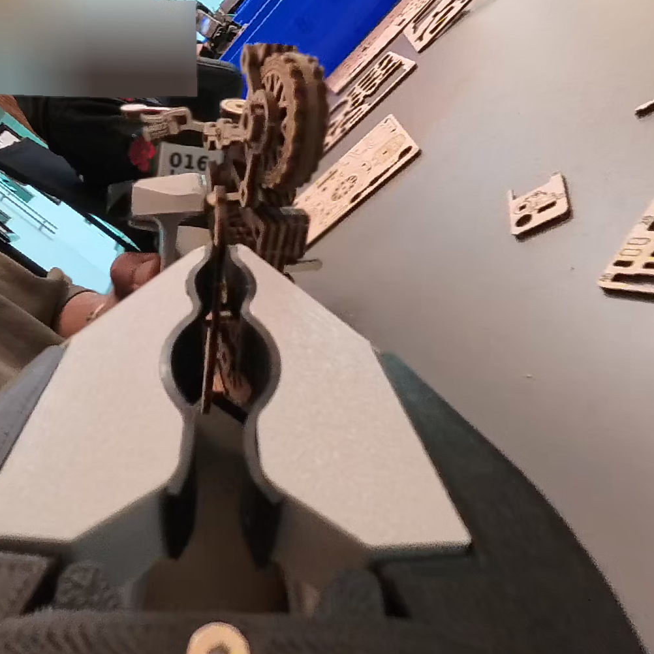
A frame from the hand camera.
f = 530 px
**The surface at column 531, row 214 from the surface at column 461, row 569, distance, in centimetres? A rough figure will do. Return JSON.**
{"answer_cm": 20}

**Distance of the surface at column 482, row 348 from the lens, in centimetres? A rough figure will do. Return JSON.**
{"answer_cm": 21}

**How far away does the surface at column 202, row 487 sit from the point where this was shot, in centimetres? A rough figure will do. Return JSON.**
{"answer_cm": 25}

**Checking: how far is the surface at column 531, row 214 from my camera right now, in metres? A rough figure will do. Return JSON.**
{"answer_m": 0.24}

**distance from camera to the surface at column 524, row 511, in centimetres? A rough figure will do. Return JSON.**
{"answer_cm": 8}

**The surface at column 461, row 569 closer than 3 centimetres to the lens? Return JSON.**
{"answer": false}

